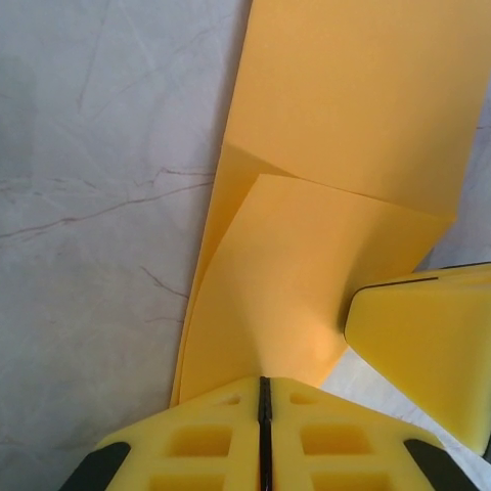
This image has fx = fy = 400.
Estimate the sideways and vertical offset of the creased orange sheet @ 359,94 from the gripper's line of sight.
[a] left: 22 mm; down: 63 mm
[b] right: 22 mm; down: 63 mm
[c] left: 22 mm; up: 63 mm
[d] right: 22 mm; up: 63 mm

d

